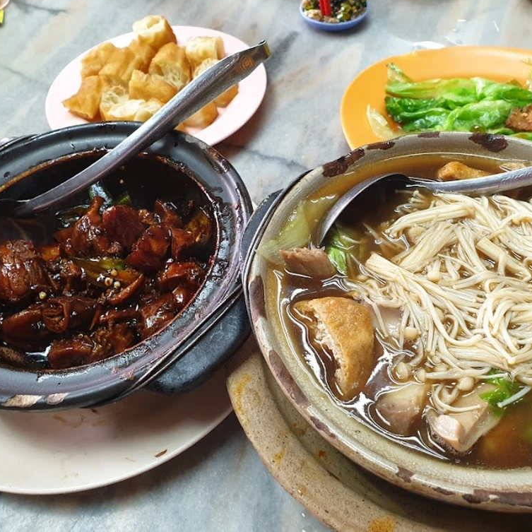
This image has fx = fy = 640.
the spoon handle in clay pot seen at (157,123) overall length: 6.4 inches
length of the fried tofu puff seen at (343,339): 1.6 inches
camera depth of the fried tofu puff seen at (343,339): 10.2 inches
